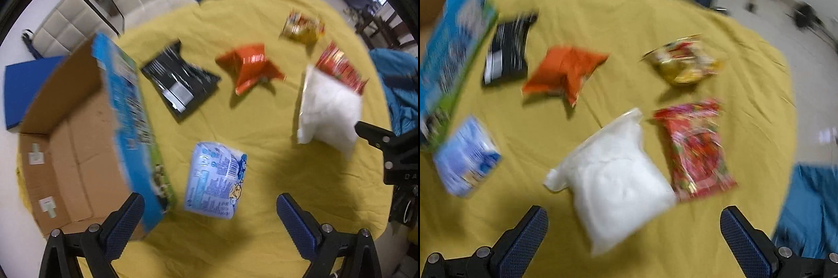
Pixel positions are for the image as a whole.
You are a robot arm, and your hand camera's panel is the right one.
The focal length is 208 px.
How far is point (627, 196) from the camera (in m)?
0.189
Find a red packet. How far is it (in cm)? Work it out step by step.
Location: (694, 149)
Opposite edges: (684, 103), (704, 196)
Size in pixels = √((704 − 684)² + (196 − 103)²) = 95 px
True size ≈ 11.8 cm
Depth = focal length × true size ÷ size in pixels = 208 × 11.8 ÷ 95 = 25.8 cm
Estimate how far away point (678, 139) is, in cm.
24.3
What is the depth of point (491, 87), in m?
0.237
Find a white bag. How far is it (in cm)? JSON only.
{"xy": [615, 175], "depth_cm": 19.6}
